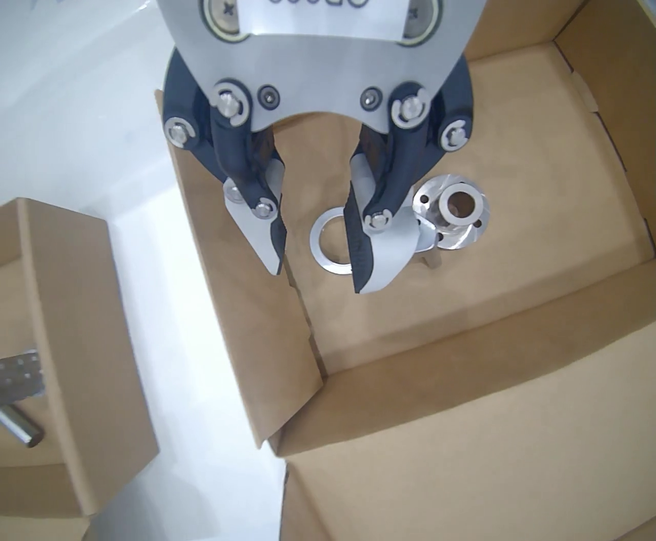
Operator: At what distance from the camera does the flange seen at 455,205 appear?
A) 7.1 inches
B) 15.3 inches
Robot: A
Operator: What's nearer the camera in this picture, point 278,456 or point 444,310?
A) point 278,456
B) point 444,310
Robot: A
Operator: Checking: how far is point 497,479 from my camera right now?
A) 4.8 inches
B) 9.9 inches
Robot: A
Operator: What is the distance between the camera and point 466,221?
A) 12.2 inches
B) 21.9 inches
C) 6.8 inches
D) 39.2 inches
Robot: C
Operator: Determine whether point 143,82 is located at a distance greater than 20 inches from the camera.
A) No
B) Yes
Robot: A
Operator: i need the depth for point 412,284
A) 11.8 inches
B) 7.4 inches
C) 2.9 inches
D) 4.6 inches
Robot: B
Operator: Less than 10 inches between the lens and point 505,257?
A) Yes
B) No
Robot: A
